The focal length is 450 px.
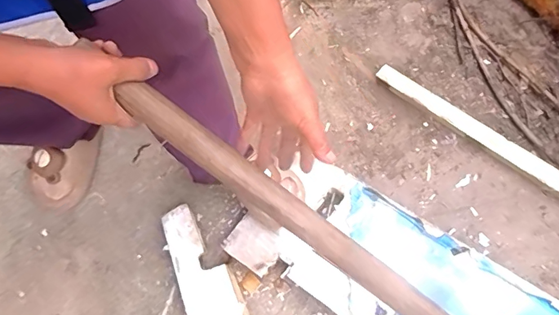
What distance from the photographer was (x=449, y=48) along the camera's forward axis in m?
0.948

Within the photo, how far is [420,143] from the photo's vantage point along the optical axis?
2.855 feet

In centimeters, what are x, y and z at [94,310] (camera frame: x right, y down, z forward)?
(-31.0, 25.9, 82.8)

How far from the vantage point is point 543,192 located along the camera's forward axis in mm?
788

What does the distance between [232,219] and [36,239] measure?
1.192ft

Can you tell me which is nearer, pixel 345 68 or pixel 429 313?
pixel 429 313

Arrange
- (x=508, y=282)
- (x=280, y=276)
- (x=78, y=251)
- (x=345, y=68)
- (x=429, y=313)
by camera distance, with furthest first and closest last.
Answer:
(x=345, y=68)
(x=78, y=251)
(x=280, y=276)
(x=508, y=282)
(x=429, y=313)

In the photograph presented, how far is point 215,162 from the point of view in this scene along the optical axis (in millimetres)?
453

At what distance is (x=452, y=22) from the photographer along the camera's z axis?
974mm

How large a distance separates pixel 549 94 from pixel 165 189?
2.585 ft

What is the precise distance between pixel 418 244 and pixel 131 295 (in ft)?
1.655

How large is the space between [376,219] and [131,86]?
0.496 m

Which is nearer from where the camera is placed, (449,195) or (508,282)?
(508,282)

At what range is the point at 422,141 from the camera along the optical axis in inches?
34.28

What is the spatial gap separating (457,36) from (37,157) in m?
0.875

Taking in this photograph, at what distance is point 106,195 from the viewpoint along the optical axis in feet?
3.045

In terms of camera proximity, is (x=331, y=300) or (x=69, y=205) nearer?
(x=331, y=300)

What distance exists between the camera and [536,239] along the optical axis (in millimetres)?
759

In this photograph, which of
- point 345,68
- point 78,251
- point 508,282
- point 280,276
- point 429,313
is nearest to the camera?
point 429,313

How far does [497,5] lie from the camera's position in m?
0.972

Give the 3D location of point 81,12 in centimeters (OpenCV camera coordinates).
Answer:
(-20.2, -15.0, 49.0)

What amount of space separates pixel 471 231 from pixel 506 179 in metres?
0.128

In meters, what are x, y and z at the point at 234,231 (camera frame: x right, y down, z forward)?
(-0.075, 0.130, 0.822)
